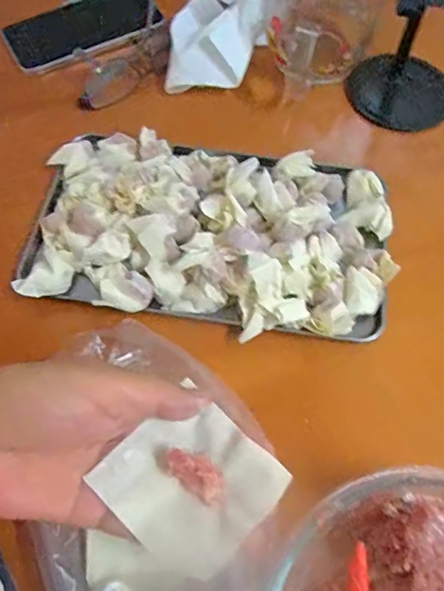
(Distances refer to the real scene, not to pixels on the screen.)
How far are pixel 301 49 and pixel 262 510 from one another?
0.35m

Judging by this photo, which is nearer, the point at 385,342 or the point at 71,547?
the point at 71,547

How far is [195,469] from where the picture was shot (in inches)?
9.44

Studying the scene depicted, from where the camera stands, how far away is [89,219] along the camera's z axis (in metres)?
0.37

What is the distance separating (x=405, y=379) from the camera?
557 millimetres

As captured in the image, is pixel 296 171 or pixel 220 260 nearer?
pixel 220 260

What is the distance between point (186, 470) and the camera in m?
0.24

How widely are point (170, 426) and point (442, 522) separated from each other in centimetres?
14.7

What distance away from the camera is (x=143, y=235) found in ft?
1.14

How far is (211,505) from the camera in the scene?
0.784ft

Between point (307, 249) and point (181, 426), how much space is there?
16.2cm

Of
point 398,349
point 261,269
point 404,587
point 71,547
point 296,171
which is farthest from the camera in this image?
point 398,349

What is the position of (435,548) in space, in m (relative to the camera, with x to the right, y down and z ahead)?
(0.106, 0.126, 0.240)

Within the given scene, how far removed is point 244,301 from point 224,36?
26.1cm

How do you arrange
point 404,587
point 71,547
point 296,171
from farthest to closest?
point 296,171
point 71,547
point 404,587

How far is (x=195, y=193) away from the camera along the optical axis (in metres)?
0.39

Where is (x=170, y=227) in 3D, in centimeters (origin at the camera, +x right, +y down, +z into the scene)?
(-3.5, -4.9, 35.3)

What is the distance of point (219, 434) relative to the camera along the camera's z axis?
0.825 feet

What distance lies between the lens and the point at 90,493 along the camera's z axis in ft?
0.79

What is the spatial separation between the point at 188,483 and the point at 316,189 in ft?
0.81

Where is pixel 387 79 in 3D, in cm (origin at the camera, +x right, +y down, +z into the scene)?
(15.6, -20.2, 45.0)

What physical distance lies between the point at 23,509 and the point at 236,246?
0.642ft

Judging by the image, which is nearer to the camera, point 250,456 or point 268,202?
point 250,456
